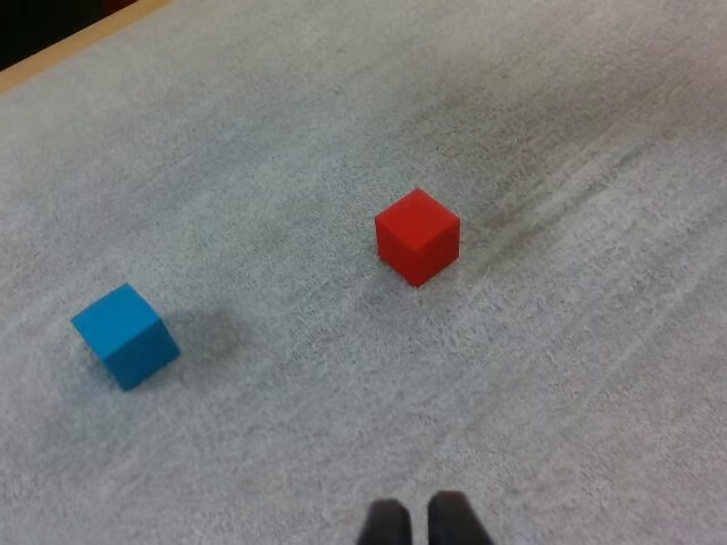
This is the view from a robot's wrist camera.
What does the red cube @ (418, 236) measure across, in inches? Approximately 2.2 inches.
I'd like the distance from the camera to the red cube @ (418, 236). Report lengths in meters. About 0.420 meters from the camera.
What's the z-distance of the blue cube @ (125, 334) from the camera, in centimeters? I'd say 39.2 centimeters.
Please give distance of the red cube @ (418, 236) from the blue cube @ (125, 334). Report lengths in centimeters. About 17.9 centimeters apart.
